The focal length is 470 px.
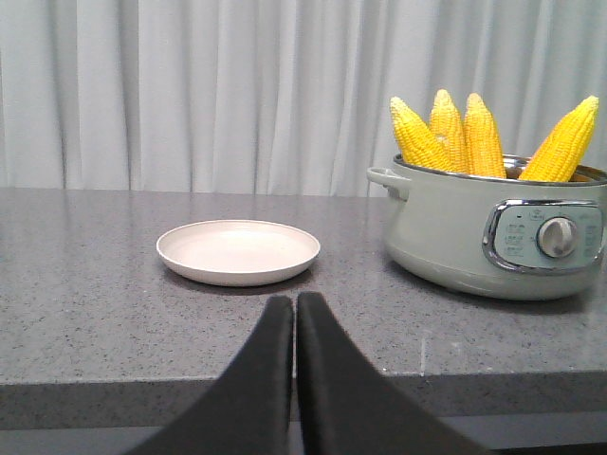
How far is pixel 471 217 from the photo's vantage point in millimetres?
477

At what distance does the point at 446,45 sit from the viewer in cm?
96.2

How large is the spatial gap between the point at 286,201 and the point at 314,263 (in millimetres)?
346

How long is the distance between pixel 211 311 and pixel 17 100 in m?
0.69

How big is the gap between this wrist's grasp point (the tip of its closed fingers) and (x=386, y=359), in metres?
0.30

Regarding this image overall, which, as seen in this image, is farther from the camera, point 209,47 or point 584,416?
point 209,47

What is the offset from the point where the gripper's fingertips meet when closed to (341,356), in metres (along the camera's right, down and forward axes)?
(0.009, -0.003, -0.035)

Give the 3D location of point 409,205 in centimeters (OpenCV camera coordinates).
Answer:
(13.2, -0.3, 53.1)

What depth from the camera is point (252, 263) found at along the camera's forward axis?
0.57 meters

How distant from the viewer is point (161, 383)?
352mm

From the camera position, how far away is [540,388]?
39.1cm

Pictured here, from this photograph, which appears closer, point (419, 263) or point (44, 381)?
point (44, 381)

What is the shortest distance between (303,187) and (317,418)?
3.065 ft

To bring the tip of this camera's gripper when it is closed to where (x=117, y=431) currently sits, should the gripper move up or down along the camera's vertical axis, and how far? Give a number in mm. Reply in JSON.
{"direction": "down", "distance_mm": 140}

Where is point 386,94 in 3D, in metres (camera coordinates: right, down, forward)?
(0.192, -0.231, 0.961)

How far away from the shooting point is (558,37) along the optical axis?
97.7 cm

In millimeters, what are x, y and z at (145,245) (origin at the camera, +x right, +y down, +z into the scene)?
(-198, 51, 639)

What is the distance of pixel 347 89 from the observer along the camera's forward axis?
0.94m

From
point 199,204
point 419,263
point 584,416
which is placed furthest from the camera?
point 199,204

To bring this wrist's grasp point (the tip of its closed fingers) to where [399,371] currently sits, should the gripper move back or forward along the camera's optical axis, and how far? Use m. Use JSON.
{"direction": "forward", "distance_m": 0.258}

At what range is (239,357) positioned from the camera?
8.7 centimetres

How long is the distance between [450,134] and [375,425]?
1.992ft

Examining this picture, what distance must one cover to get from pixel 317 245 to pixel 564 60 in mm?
766

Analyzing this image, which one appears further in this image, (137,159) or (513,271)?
(137,159)

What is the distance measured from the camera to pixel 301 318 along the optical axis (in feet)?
0.33

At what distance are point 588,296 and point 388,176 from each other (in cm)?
26.6

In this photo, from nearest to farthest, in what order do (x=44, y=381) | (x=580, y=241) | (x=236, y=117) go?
(x=44, y=381) → (x=580, y=241) → (x=236, y=117)
